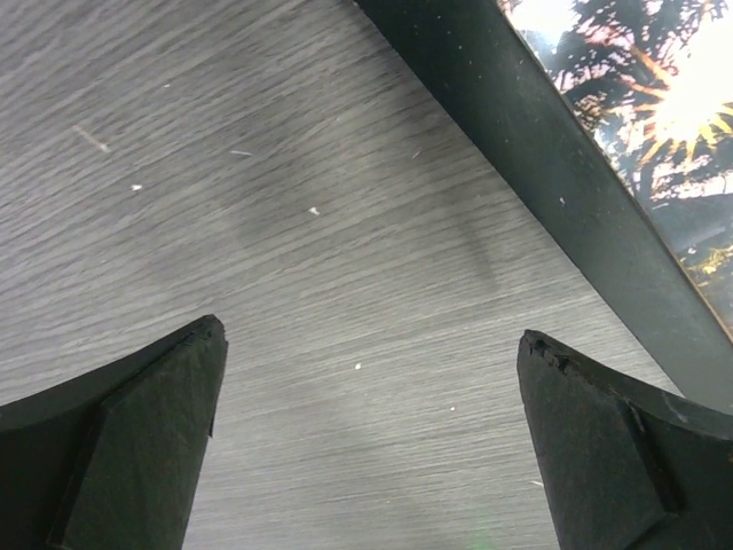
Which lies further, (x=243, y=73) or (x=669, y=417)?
(x=243, y=73)

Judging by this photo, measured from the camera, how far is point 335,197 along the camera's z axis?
0.147 meters

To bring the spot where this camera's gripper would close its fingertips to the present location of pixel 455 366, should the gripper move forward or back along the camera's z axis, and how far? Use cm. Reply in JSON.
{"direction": "forward", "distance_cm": 4.0}

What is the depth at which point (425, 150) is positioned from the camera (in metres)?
0.134

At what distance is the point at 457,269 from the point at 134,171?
0.341 ft

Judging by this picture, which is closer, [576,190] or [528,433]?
[576,190]

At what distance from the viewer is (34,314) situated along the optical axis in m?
0.203

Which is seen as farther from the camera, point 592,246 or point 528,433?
point 528,433

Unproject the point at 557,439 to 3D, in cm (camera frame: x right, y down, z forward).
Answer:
(4.4, 3.8, 11.2)

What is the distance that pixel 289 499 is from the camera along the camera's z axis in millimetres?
285

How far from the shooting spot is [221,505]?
30.2 cm

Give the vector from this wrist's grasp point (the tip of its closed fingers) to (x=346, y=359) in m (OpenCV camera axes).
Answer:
(-0.009, 0.015, 0.046)

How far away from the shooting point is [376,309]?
0.176m

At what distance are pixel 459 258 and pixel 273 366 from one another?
9.4 cm

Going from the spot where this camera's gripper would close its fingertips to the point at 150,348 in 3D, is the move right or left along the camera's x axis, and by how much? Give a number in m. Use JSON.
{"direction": "left", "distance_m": 0.052}

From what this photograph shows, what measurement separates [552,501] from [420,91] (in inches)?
4.13

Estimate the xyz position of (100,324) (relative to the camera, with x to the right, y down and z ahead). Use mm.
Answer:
(-107, 20, 202)

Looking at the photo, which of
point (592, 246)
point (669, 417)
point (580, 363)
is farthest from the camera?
point (592, 246)

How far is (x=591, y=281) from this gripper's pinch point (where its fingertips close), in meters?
0.070

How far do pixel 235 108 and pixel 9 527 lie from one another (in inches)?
4.11

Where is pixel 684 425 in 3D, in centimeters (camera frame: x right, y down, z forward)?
(4.8, 2.3, 7.2)

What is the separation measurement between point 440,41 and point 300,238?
0.074 m

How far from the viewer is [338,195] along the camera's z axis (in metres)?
0.147

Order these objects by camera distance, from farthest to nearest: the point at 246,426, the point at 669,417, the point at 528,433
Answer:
the point at 246,426 → the point at 528,433 → the point at 669,417

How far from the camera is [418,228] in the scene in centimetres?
15.1

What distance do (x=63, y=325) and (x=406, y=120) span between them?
166 mm

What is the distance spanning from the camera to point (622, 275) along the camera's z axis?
0.144m
